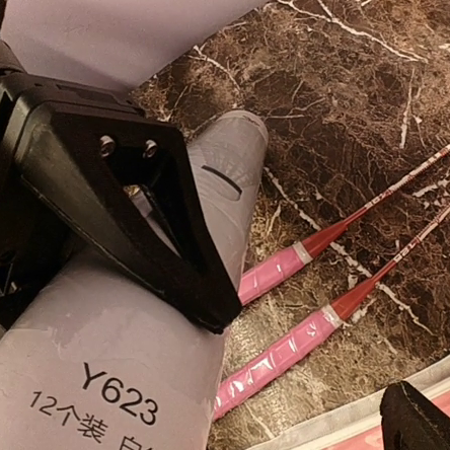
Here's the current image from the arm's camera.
To point directly at the white tube at <102, 379>, which way does the arm need to shift in the wrist camera view, upward or downward? Reply in plain English.

Direction: up.

left or right of the gripper, the white tube at <102, 379>? Reply in plain English.

Hmm, left.

